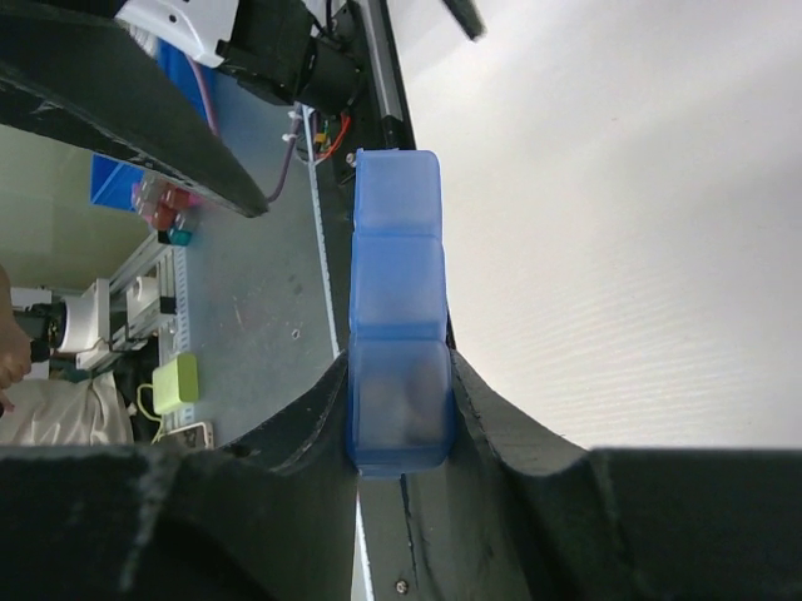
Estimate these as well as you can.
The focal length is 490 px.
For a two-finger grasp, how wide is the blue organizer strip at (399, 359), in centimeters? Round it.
2
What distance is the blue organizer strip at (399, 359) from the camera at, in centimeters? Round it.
11
